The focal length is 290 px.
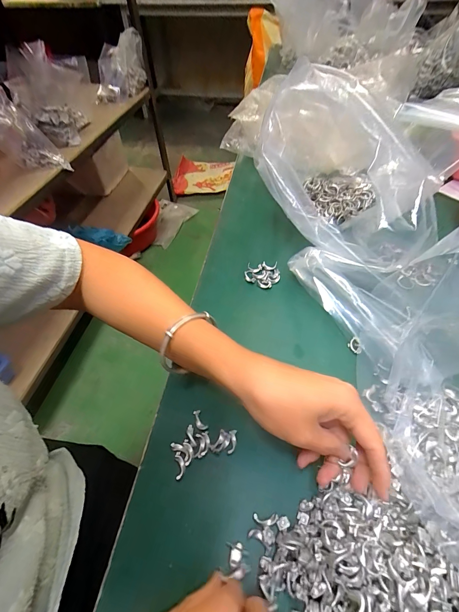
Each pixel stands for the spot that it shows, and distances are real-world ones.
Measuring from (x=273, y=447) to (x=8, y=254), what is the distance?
27.2 cm

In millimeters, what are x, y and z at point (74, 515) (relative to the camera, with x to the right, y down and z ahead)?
(-167, 226, 314)

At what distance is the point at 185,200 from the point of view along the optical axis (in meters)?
1.680

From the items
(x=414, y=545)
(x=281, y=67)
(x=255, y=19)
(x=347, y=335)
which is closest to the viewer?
(x=414, y=545)

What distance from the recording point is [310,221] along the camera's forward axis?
14.00 inches

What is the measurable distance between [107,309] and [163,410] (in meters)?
0.112

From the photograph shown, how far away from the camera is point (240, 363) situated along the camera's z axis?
0.212 m

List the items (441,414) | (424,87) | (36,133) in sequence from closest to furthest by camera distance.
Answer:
(441,414), (424,87), (36,133)

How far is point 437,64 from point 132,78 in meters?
1.036

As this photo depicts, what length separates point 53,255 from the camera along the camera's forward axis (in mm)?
257

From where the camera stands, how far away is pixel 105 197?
1418 mm

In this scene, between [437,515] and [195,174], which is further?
[195,174]

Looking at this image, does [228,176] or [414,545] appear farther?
[228,176]

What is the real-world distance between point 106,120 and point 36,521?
1361 millimetres

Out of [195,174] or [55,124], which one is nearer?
[55,124]

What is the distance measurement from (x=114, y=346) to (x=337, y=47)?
117.6cm

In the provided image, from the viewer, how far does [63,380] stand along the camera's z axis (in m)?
1.099

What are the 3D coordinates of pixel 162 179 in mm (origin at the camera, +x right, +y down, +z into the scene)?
(-348, -661, 1519)

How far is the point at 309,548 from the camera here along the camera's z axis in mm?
207

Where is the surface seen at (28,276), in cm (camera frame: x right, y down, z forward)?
(-16.6, -2.4, 24.0)

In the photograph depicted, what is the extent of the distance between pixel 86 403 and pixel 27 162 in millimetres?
801

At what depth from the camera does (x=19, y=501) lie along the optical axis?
0.740ft

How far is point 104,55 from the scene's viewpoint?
47.29 inches
